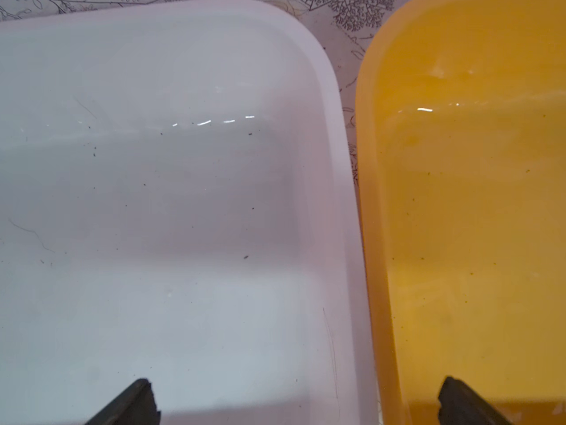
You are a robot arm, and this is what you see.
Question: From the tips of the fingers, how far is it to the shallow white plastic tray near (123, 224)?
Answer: 15.8 centimeters

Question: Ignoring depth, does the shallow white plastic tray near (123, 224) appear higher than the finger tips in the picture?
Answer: yes

